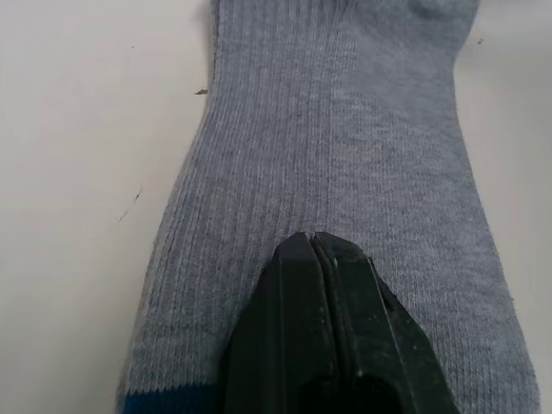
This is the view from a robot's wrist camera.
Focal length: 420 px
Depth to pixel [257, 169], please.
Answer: About 106 mm
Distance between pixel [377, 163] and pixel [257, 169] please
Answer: About 32 mm
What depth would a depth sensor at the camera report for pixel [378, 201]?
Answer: About 105 mm
